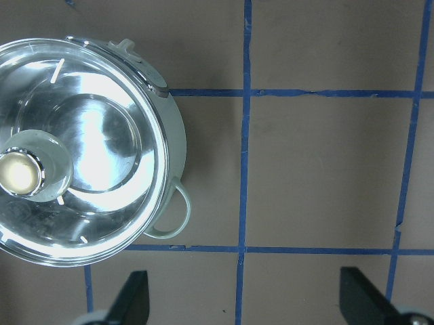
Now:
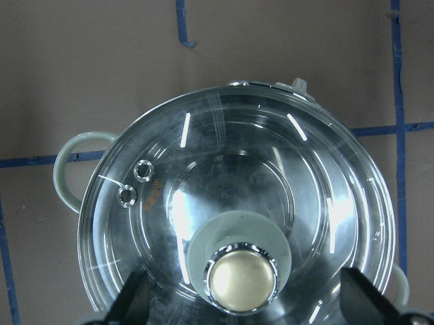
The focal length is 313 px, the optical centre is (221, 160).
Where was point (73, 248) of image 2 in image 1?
out of view
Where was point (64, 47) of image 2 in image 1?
out of view
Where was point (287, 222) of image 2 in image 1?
[133, 158]
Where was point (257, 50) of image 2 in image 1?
[128, 13]
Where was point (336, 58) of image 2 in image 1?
[195, 26]
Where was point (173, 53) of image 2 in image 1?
[59, 10]
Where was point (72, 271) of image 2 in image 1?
out of view
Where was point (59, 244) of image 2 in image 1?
out of view
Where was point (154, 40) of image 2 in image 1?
out of view
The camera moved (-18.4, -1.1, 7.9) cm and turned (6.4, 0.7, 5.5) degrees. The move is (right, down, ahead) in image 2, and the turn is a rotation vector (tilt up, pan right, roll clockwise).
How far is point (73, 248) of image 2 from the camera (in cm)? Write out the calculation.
Same point in image 1: out of view, so can't triangulate
Depth by eye: about 37.5 cm
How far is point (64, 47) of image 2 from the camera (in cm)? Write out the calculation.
Same point in image 1: out of view, so can't triangulate
Depth by eye: about 35.2 cm
